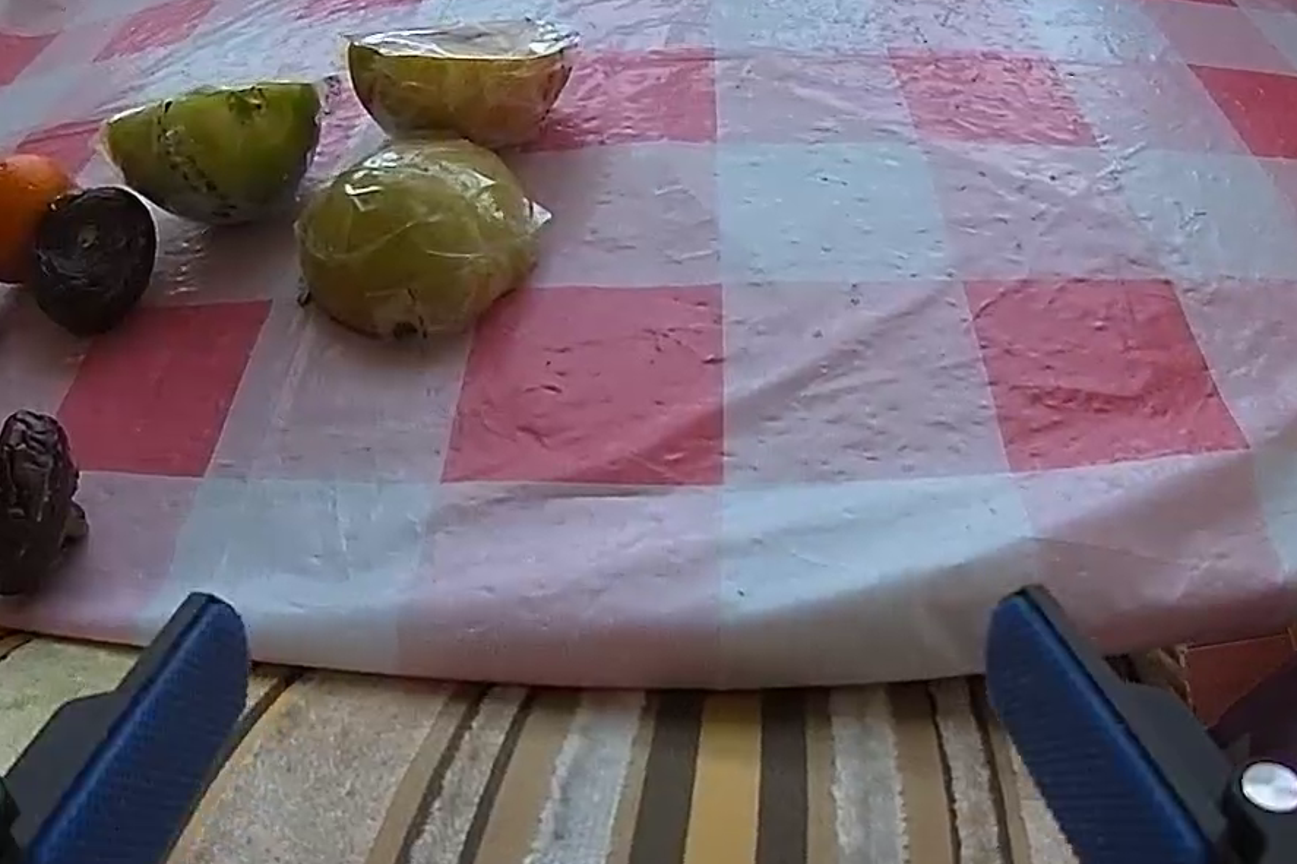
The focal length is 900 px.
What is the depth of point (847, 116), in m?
0.250
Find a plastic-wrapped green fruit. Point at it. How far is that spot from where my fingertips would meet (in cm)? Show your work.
Where the fingertips would meet: pixel (626, 598), depth ≈ 12.9 cm
Plastic-wrapped green fruit: pixel (423, 228), depth ≈ 19.8 cm
Ahead = object depth − fingertip depth = 19.8 − 12.9 = 6.9 cm
Right of the fingertips ≈ -4.5 cm
Down from the fingertips ≈ -6.4 cm
Distance = √(ahead² + right² + down²) = √(6.9² + (-4.5)² + (-6.4)²) = 10.4 cm
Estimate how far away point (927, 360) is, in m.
0.186
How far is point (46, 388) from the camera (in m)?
0.211
